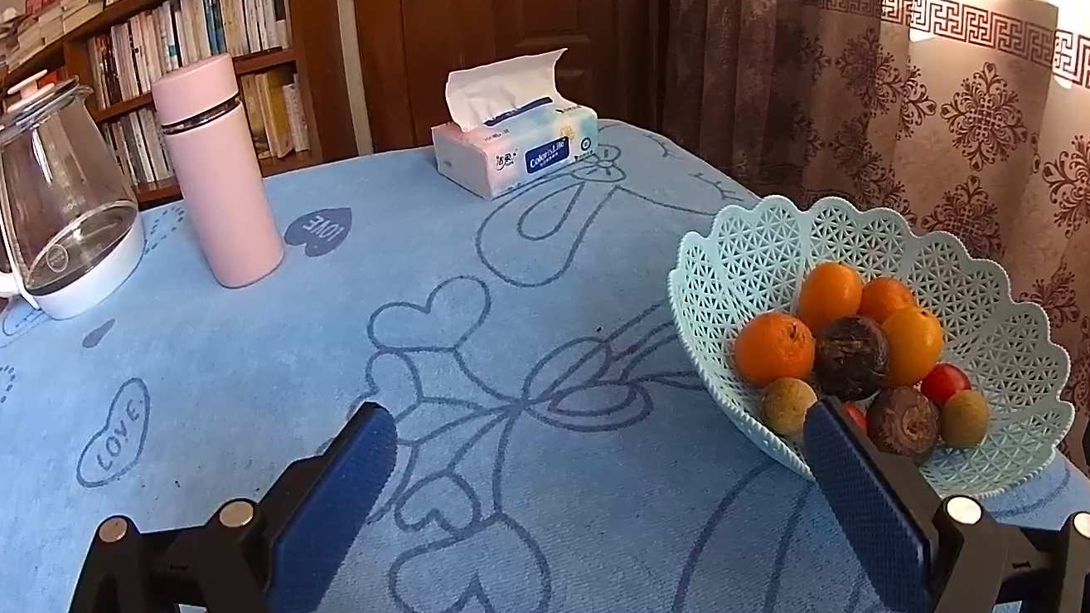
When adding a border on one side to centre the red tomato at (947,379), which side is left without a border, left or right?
left
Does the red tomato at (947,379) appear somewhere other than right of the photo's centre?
no
